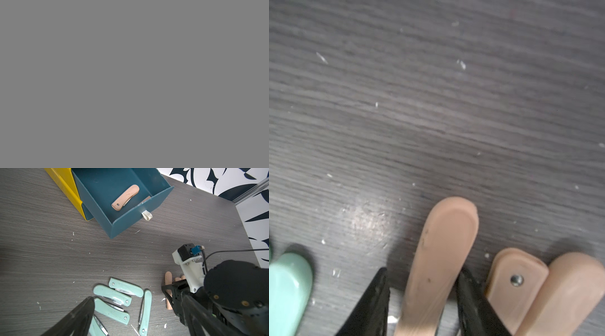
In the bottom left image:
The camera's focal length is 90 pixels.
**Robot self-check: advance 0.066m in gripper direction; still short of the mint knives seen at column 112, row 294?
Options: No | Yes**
Yes

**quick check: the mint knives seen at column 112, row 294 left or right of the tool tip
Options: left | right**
left

